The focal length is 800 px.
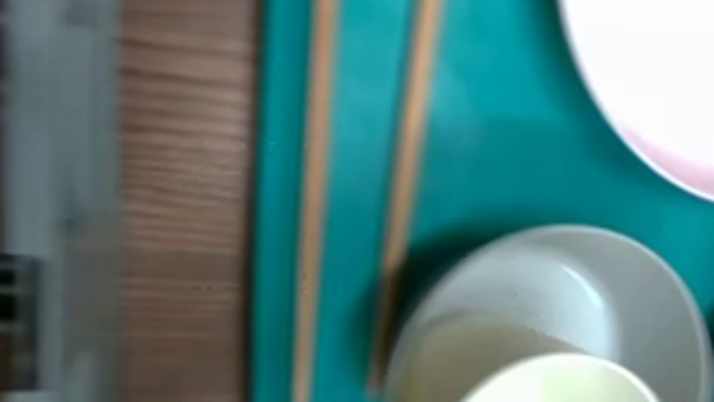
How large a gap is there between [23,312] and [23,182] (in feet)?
0.088

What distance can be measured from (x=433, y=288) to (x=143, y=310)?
0.100 meters

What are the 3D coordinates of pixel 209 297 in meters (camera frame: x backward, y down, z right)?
(-0.283, 0.034, -0.050)

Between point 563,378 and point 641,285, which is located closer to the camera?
point 563,378

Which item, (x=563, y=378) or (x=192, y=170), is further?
(x=192, y=170)

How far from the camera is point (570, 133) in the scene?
11.80 inches

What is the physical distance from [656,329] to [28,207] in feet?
0.719

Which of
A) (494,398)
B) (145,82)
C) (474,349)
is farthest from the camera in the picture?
(145,82)

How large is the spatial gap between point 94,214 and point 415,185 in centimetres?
11.4

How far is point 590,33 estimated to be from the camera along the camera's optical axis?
0.935ft

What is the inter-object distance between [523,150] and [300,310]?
0.331 feet

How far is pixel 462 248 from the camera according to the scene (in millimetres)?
295

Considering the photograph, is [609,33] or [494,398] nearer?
[494,398]

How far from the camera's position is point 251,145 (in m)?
0.280

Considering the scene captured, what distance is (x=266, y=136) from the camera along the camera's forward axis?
0.889 feet

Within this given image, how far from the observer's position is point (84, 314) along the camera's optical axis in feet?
0.701

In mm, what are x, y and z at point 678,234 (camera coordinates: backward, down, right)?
(-314, 13, 132)

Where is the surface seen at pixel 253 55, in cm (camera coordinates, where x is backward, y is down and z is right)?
(-27.7, -4.8, -3.3)

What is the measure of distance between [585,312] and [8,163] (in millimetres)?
208

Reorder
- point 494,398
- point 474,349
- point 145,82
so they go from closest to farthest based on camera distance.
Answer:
point 494,398
point 474,349
point 145,82

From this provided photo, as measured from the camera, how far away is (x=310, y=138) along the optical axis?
10.90 inches

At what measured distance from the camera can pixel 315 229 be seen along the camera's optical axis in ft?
0.925

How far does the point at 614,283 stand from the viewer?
0.921 feet
